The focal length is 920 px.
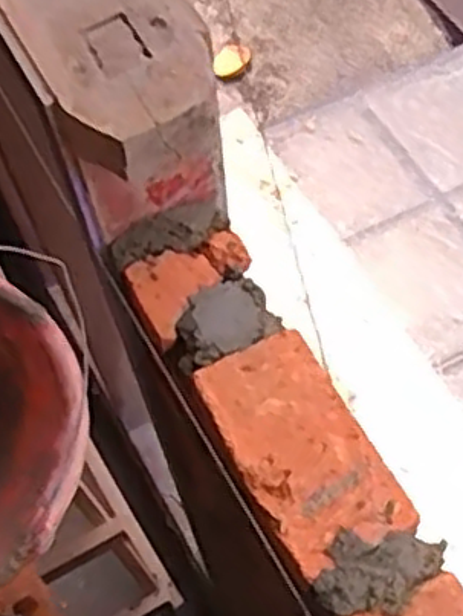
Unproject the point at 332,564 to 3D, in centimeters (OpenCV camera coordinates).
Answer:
(7.5, 19.1, 67.7)

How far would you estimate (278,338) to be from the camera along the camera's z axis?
0.779 metres

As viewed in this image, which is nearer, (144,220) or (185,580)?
(144,220)

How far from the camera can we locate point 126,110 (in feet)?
2.093

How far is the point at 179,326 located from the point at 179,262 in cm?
6.4

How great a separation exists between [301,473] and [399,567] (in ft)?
0.335

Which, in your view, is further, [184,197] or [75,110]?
[184,197]

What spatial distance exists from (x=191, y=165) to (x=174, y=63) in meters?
0.151

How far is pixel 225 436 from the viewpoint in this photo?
28.84 inches

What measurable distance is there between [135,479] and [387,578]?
7.159 feet

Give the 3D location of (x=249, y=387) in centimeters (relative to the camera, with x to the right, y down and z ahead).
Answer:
(1.5, 6.6, 75.5)

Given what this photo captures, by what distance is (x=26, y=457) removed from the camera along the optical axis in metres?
0.663

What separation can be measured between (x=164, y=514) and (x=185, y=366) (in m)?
2.055

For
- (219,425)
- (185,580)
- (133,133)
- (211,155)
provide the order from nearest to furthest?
(133,133), (219,425), (211,155), (185,580)

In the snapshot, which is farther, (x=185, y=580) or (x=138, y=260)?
(x=185, y=580)

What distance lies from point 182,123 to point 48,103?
0.100 m

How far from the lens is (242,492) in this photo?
709 millimetres

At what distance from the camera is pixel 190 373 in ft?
2.517

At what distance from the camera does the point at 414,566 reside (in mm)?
673

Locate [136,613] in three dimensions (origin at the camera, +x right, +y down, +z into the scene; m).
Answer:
(-0.249, 0.802, 2.379)

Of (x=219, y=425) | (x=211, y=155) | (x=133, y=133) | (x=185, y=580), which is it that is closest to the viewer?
(x=133, y=133)

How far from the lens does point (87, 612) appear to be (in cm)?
227.3

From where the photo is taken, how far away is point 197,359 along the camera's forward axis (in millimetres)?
773
